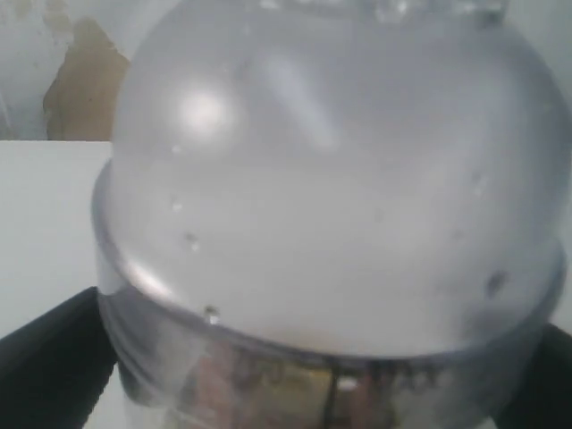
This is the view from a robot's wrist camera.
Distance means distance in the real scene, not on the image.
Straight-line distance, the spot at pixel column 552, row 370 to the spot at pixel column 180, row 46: 41.0 cm.
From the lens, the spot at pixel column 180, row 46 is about 42.2 cm away.
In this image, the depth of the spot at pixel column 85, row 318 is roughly 9.8 cm.
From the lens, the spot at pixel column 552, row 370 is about 8.2 cm away.
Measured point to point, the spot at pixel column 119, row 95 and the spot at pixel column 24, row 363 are 41.0 cm apart.
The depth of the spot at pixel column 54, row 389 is 8.8 cm.
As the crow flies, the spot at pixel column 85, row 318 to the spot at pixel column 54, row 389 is 1.5 cm.
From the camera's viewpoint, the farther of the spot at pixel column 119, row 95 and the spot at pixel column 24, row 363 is the spot at pixel column 119, row 95.
